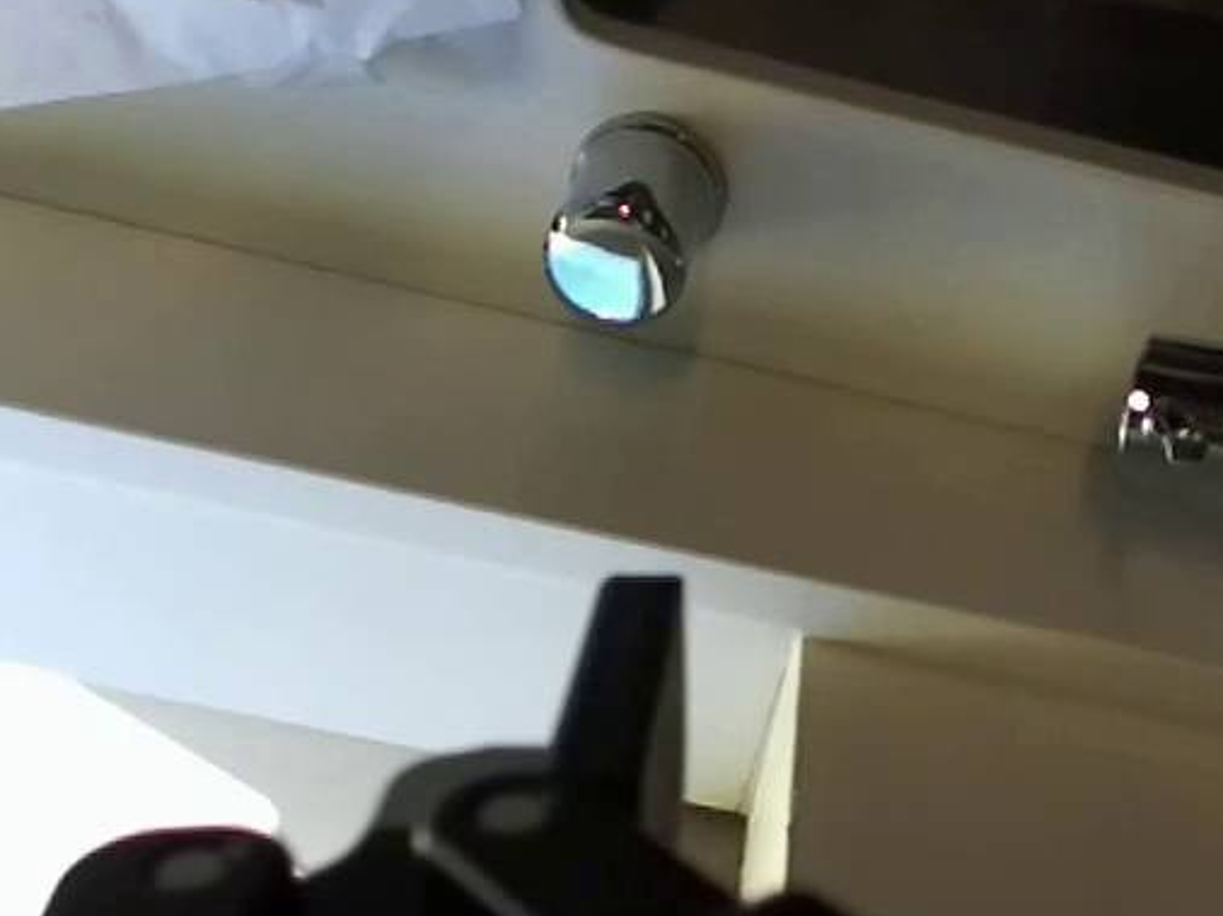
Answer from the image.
Please tell me the depth of the knob as seen from the camera. Tell me briefly. Close to 0.504 m.
the knob how wide
Tell me briefly. Close to 0.040 m.
